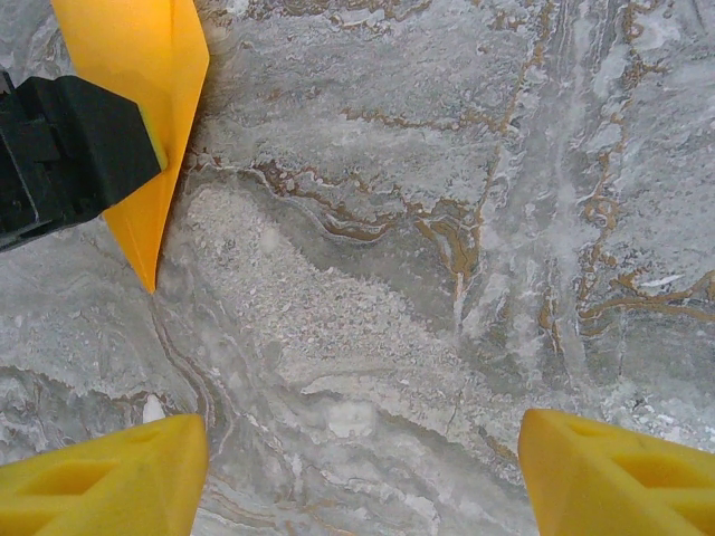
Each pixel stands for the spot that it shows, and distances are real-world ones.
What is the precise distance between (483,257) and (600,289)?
4.0cm

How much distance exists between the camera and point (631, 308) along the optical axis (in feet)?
0.449

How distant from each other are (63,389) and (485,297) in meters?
0.299

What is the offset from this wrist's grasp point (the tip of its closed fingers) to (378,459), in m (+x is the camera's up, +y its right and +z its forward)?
(-0.042, 0.007, 0.084)

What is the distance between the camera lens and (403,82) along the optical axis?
0.184 metres

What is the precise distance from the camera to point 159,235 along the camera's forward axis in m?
0.252

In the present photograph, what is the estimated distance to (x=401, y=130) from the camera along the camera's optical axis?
0.183 metres

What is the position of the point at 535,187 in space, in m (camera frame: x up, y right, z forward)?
(0.029, 0.063, 0.154)

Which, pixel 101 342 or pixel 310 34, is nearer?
pixel 310 34

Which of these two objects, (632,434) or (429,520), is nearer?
(632,434)

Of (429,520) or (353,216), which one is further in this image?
(353,216)

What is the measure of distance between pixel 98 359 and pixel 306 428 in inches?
6.68

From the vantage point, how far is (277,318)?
0.685 ft

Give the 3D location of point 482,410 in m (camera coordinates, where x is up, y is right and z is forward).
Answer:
(-0.051, 0.045, 0.158)

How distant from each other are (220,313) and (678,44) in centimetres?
21.8

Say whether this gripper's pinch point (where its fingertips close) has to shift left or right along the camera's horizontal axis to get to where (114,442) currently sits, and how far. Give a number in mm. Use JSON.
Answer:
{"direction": "left", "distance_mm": 44}

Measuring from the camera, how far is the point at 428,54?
179 mm

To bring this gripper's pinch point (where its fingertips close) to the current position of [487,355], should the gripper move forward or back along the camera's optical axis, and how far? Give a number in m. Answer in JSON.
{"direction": "forward", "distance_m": 0.065}

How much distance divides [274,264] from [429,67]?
11.2 cm

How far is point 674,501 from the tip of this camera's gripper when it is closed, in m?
0.055

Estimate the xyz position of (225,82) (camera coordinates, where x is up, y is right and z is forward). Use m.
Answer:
(0.103, -0.074, 0.240)

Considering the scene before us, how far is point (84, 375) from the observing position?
289 millimetres

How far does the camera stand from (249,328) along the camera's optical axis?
0.217 meters

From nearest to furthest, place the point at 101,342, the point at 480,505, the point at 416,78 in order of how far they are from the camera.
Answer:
the point at 480,505 < the point at 416,78 < the point at 101,342

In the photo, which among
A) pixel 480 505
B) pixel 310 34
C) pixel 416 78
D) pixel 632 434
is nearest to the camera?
pixel 632 434

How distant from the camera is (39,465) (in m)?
0.069
